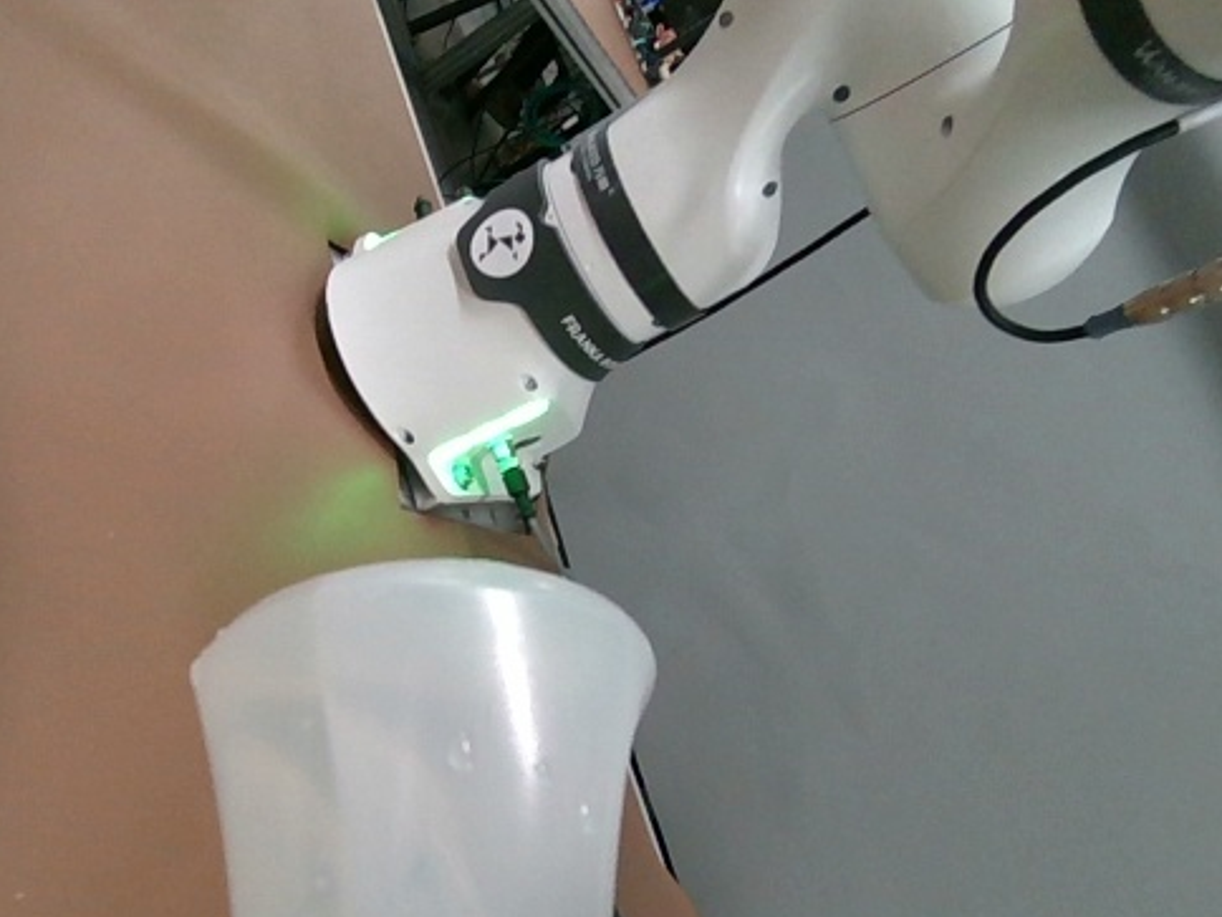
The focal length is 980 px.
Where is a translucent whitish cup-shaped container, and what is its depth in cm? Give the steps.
Pixel: (420, 726)
Edges: (228, 865), (614, 865)
Size in pixels = 614 − 228 = 386 px
Actual size ≈ 4.9 cm
Depth = focal length × actual size ÷ size in pixels = 980 × 4.9 ÷ 386 = 12.4 cm
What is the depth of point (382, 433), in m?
0.57
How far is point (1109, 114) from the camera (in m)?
0.37
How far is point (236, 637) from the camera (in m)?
0.13
